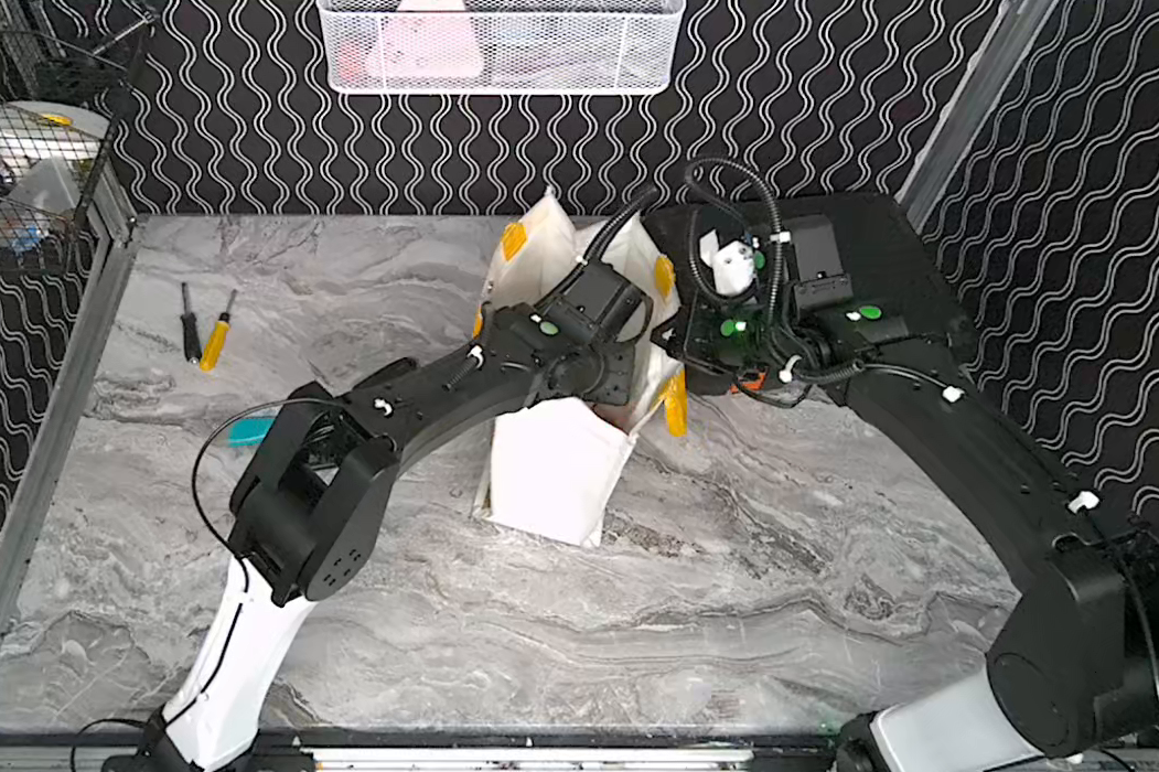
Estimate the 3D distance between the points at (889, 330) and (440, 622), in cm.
53.4
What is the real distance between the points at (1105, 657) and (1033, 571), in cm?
5.3
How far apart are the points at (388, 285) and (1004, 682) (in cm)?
83.0
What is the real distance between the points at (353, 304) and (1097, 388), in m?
0.874
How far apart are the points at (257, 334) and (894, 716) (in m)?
0.816
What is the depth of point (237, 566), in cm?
59.1
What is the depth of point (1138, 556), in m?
0.467
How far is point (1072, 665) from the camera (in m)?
0.434
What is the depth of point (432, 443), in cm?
60.8
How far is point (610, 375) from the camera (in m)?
0.853
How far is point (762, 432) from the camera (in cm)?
101.2
